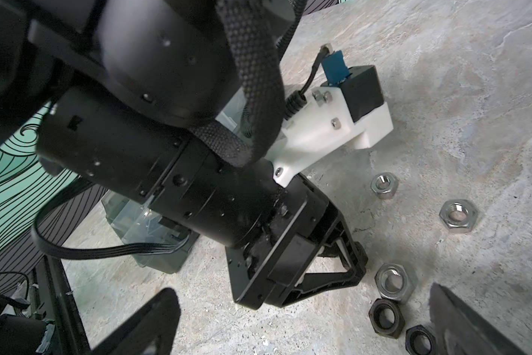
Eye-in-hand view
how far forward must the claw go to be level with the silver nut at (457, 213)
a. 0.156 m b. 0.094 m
b. 0.094 m
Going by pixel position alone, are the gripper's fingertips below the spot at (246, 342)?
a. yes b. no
b. no
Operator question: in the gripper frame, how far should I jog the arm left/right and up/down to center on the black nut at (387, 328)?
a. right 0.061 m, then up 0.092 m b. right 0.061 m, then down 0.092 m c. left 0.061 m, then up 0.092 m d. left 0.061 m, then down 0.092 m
b. right 0.061 m, then down 0.092 m
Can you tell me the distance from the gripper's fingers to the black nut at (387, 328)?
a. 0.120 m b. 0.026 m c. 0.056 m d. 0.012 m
a. 0.120 m
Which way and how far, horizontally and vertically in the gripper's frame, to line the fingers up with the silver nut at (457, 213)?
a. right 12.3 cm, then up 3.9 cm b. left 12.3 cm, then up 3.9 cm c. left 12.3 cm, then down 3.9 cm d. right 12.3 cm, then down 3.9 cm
d. right 12.3 cm, then down 3.9 cm
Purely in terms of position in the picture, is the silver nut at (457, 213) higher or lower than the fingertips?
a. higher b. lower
a. higher
